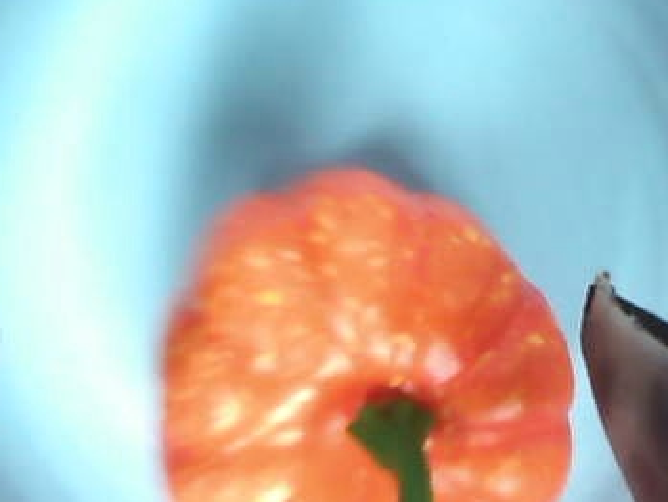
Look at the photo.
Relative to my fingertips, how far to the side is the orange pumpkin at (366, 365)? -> 0.5 inches to the right
